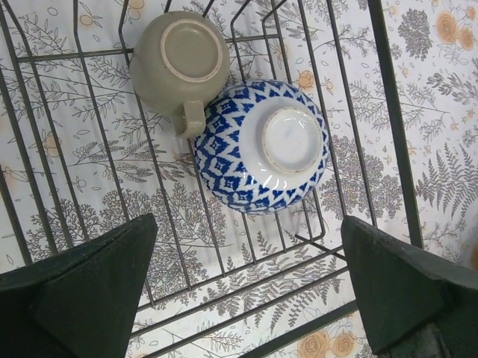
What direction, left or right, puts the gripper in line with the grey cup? The grey cup? left.
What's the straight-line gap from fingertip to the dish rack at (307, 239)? That's about 18 centimetres.
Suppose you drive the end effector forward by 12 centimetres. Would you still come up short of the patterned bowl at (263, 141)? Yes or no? no
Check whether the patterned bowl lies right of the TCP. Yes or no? yes
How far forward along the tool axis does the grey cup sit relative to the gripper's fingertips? Close to 10 centimetres.
